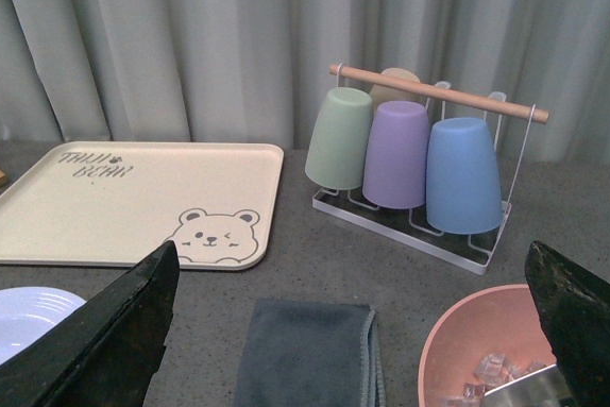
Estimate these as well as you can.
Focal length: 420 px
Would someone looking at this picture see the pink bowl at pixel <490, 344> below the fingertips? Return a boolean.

true

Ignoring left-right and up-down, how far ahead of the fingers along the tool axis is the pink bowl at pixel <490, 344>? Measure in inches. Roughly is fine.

approx. 5 in

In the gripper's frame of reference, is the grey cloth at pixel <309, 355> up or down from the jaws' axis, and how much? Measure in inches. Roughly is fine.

11 in down

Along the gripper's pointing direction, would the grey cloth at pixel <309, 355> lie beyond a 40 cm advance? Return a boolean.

false

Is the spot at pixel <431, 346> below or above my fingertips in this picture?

below

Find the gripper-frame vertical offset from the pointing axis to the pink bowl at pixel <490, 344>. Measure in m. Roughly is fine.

0.23 m down

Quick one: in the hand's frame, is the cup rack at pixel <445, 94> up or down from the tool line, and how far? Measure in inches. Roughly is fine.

4 in down

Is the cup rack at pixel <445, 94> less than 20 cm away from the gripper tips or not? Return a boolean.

false

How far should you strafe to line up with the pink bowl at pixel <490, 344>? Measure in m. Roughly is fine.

0.14 m to the right

